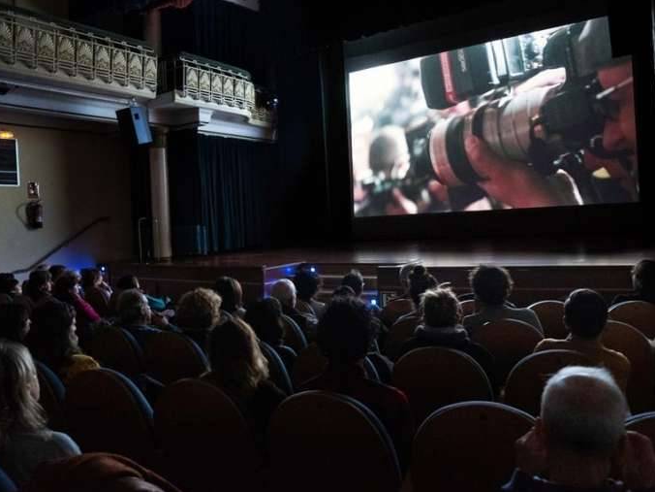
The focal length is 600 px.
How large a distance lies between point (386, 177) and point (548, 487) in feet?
35.3

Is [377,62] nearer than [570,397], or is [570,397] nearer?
[570,397]

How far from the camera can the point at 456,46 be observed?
35.6ft

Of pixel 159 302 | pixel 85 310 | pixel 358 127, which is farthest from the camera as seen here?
pixel 358 127

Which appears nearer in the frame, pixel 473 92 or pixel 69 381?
pixel 69 381

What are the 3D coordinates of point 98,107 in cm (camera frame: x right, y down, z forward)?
(-391, -236, 1018)

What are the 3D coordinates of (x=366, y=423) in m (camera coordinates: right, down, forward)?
(0.11, 0.52, 1.76)

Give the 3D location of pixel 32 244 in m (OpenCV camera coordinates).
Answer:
(-5.17, -0.03, 10.45)

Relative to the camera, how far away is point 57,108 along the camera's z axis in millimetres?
9559

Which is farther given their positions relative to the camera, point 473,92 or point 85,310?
point 473,92

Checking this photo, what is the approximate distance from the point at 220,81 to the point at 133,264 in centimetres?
386

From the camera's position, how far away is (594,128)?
376 inches

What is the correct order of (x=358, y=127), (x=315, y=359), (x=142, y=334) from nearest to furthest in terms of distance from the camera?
(x=315, y=359), (x=142, y=334), (x=358, y=127)

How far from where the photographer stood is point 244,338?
222cm

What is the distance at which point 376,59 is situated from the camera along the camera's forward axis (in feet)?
39.1

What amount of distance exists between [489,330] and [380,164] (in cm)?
903

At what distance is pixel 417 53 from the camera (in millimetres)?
11321

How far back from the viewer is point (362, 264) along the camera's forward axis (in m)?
8.25

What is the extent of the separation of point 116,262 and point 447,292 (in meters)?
9.38

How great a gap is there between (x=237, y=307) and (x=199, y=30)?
9.82 metres

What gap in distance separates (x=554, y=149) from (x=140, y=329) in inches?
322

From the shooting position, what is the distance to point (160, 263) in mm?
10421

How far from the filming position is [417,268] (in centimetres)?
426
